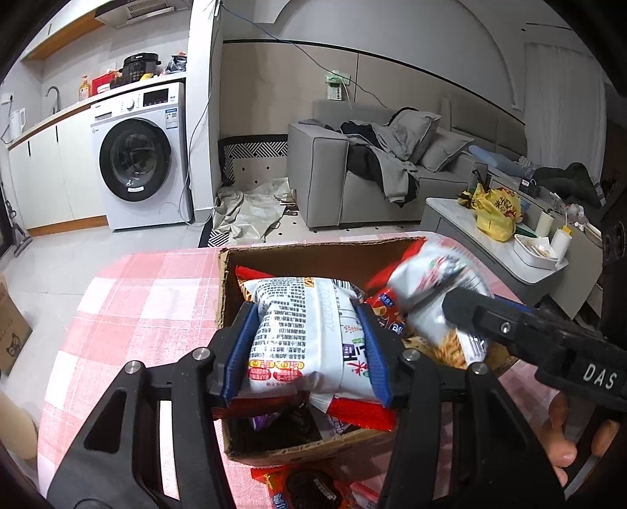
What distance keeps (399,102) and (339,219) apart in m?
1.760

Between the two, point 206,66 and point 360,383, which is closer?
point 360,383

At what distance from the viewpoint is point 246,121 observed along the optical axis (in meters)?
1.995

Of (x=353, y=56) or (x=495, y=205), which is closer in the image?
(x=495, y=205)

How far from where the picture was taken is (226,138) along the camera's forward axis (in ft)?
6.619

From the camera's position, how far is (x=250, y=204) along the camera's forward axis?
178.1cm

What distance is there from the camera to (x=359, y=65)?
74.87 inches

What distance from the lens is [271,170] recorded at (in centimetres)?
226.7

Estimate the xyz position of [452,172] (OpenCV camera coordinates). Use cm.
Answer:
(141.1, -70.0, 196.9)

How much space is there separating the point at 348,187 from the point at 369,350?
1329 mm

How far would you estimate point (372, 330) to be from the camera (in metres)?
0.092

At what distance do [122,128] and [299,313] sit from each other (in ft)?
5.674

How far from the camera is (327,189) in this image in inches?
52.05

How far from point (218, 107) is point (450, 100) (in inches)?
104.61

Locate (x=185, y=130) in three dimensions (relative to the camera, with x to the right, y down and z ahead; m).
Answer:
(-0.739, -0.697, 1.228)

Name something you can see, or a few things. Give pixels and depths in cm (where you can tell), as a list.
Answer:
- blurred grey-white bag (431,282)
- open cardboard box (302,251)
- white snack packet (302,333): 9.3 cm
- pink checked desk (129,313): 27.5 cm

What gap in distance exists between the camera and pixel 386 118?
2.118 m

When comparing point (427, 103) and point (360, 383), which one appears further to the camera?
point (427, 103)
